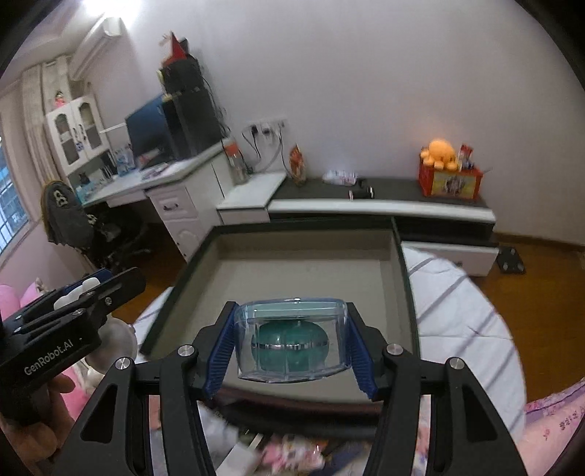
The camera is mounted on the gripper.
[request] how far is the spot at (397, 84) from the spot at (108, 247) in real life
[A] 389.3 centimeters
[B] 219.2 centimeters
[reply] B
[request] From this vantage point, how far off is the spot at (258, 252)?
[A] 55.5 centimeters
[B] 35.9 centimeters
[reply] B
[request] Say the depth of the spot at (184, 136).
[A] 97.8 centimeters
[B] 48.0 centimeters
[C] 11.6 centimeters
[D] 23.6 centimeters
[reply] A
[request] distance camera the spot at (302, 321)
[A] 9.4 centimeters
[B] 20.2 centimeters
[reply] A
